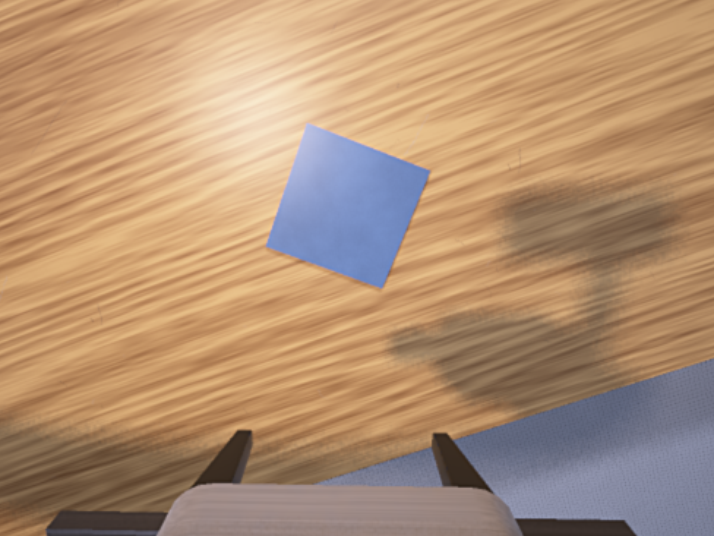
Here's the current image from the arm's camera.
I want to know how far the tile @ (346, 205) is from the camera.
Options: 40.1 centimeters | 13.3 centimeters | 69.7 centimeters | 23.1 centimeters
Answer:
40.1 centimeters
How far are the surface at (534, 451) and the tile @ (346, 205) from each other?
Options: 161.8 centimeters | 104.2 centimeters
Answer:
104.2 centimeters
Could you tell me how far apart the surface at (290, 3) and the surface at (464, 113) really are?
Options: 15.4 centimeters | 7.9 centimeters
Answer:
15.4 centimeters
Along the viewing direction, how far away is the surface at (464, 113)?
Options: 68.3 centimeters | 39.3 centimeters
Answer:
39.3 centimeters
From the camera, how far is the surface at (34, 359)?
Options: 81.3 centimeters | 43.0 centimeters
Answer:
43.0 centimeters
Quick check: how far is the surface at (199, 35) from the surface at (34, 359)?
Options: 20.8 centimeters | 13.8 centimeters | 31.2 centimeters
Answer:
31.2 centimeters
